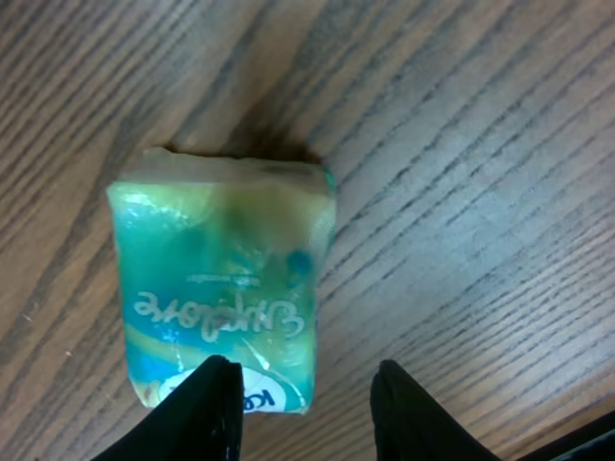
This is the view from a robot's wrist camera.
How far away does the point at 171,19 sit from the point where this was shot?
Close to 98 mm.
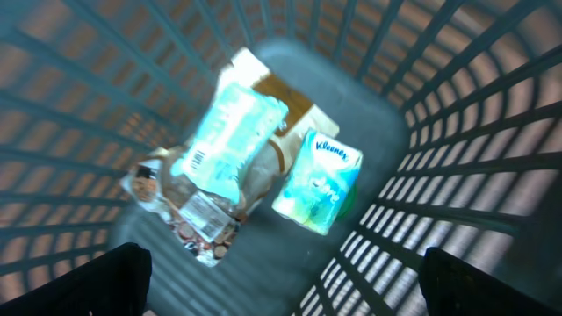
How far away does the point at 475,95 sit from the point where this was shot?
Close to 219 mm.
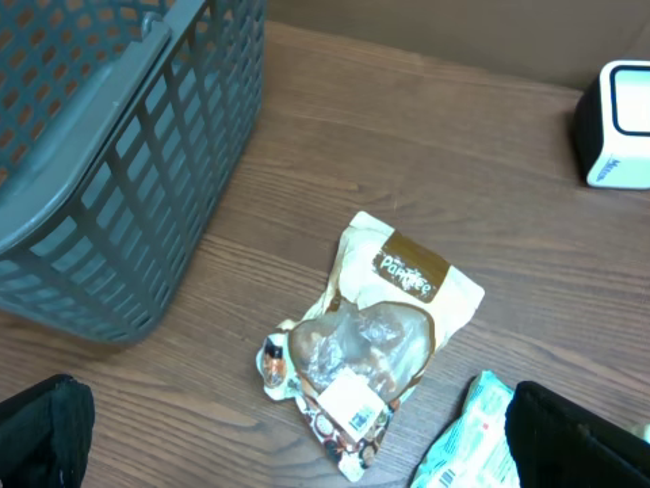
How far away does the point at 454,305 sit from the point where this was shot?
Close to 447 mm.
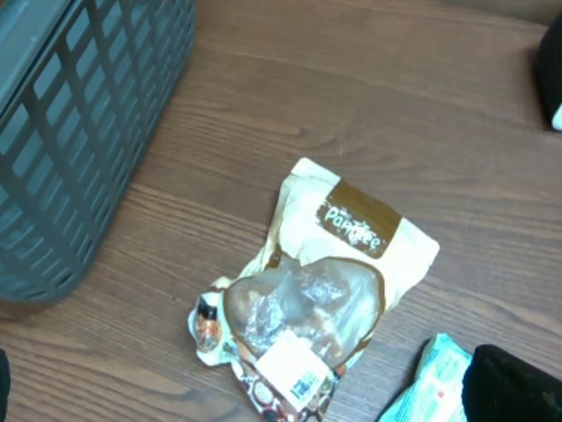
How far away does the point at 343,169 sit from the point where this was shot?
Close to 509 mm.
